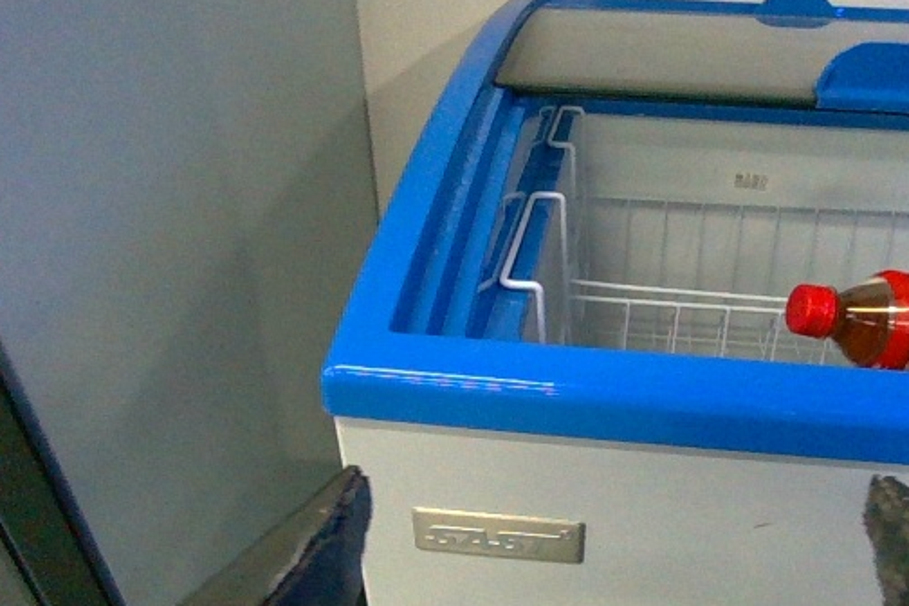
Question: In the direction the fingers point, how far is the fridge at 697,410 ahead of the jaws (inches)? Answer in a sentence.
Answer: The along-axis distance from the fingertips to the fridge at 697,410 works out to 4.9in.

Question: Checking alignment with the drink at 877,318: does the arm go left or right? Answer in a sentence.
Answer: The lateral correction needed for the drink at 877,318 is to the right.

Question: What lateral offset do the fingertips have to make up to be aligned with the fridge at 697,410 (inches)? Answer in a sentence.
Answer: The lateral shift required before the jaws line up with the fridge at 697,410 is 1.6in to the right.

Question: In gripper-forward terms, how far away is the drink at 877,318 from the tips (inches)? Answer in a sentence.
Answer: In the gripper's forward direction, the gap from the tips to the drink at 877,318 measures 10.0in.

